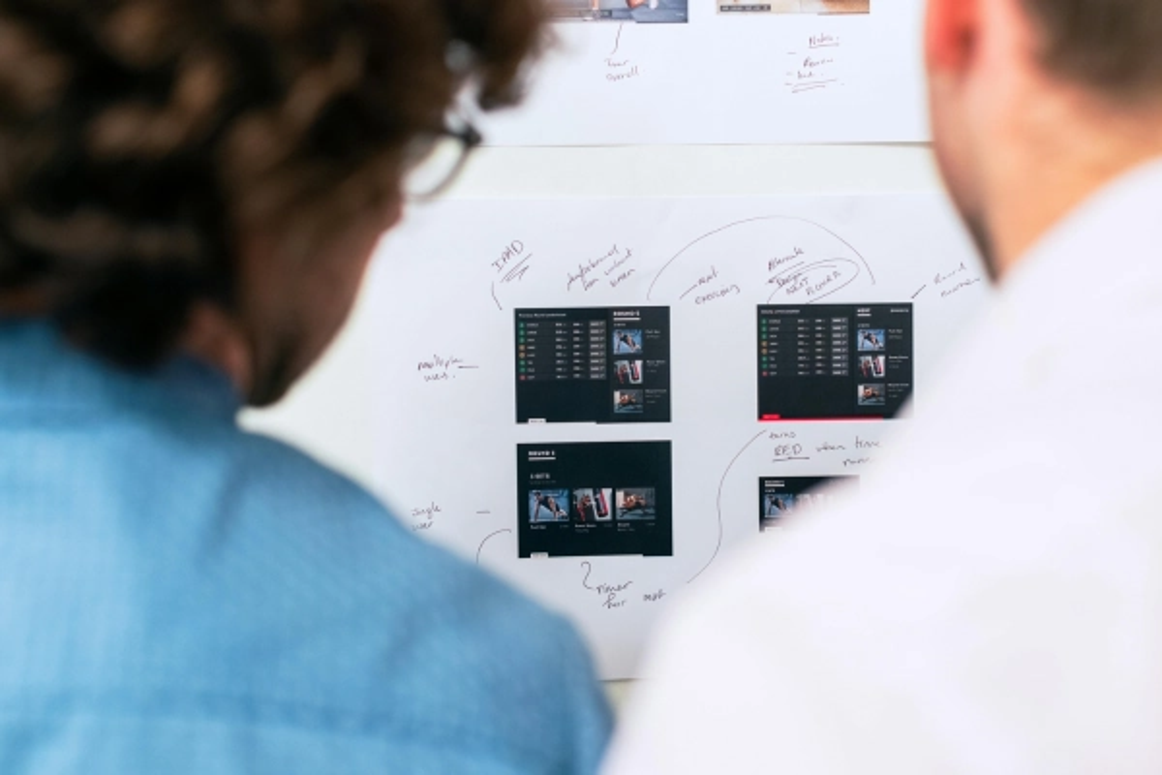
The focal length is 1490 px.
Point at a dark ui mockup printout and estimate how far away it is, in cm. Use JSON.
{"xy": [833, 361], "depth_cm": 126.5}
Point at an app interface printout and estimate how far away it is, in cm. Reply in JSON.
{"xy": [593, 365], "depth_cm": 125.7}
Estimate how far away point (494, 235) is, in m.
1.245
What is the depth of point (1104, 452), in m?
0.676
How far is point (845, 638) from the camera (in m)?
0.679
